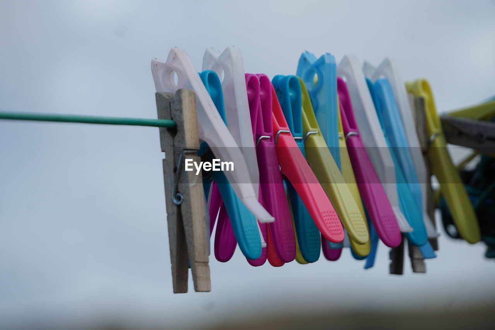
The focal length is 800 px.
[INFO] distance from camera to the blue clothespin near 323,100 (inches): 13
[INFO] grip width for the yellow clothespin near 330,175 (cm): 1
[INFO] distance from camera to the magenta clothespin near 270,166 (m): 0.31
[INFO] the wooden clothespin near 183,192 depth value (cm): 29
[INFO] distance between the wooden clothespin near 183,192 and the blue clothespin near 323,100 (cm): 8
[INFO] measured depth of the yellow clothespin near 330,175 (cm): 32
